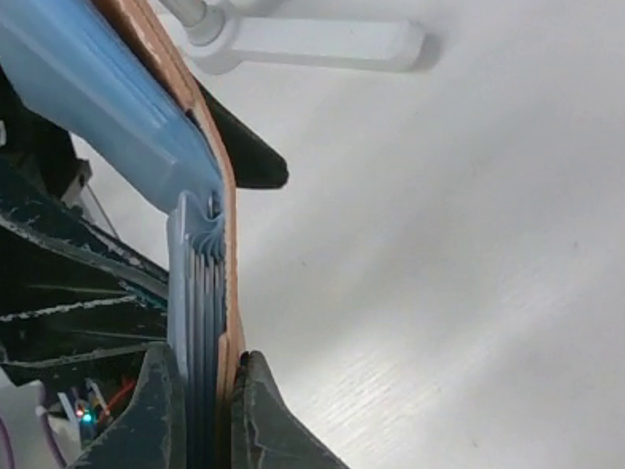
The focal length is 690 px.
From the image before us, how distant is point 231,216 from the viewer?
0.399 ft

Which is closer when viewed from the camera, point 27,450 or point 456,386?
point 456,386

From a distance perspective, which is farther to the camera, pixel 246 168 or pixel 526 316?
pixel 526 316

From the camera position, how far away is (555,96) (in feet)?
1.572

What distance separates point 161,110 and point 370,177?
1.313 feet

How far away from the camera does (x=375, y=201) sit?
20.14 inches

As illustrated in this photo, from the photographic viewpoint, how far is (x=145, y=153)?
0.128 metres

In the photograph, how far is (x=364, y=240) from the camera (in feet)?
1.667

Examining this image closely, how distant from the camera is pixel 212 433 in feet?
0.312

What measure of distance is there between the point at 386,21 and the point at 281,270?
0.643 feet

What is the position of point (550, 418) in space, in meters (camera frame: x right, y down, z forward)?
(0.142, 0.112, 0.430)

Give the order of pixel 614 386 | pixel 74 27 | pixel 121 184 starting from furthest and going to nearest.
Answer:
pixel 121 184, pixel 614 386, pixel 74 27

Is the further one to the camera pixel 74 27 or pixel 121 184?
pixel 121 184

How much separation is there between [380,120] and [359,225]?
3.15 inches

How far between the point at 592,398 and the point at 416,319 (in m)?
0.115

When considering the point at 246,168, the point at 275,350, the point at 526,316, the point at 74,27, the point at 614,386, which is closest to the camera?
the point at 74,27

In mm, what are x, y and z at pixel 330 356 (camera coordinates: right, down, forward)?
(12, 88, 497)

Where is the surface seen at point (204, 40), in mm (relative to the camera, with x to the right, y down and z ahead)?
(-90, -160, 576)

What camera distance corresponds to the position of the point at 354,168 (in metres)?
0.525

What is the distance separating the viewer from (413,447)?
18.04 inches

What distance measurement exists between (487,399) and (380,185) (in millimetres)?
166

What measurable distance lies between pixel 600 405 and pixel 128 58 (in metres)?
0.382

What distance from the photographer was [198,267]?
0.404 feet
